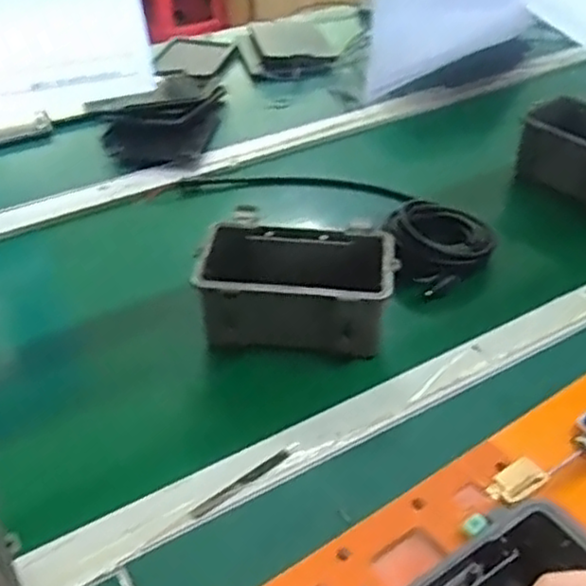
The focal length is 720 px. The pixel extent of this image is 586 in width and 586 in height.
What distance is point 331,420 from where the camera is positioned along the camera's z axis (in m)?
0.596

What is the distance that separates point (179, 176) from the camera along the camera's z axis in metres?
0.865

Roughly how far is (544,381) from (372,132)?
1.477ft

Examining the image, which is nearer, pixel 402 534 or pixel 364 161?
pixel 402 534

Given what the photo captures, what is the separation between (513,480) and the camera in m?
0.427

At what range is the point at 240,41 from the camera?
46.01 inches

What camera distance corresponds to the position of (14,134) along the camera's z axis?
975mm

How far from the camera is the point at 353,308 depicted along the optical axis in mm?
606

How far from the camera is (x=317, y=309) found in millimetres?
614

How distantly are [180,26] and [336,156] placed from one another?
1.966 m

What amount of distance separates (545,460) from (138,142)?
2.103 ft

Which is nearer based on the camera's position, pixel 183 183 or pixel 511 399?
pixel 511 399

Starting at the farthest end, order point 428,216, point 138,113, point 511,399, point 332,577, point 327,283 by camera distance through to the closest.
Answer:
point 138,113, point 428,216, point 511,399, point 327,283, point 332,577

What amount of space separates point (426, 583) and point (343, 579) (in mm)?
44

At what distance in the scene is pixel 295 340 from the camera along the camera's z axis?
65.5cm

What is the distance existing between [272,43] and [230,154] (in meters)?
0.347

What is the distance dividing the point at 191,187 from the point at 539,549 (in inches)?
23.36

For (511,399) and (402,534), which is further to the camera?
(511,399)

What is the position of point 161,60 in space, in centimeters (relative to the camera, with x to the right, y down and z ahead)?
(-21.2, -37.5, 115.1)

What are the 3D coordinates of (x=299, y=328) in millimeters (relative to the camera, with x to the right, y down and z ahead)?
(6, 31, 639)

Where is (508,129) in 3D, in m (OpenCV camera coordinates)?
(0.266, -0.202, 0.880)

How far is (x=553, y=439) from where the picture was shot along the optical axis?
553mm

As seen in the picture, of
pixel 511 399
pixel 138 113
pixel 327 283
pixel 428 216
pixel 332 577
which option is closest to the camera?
pixel 332 577
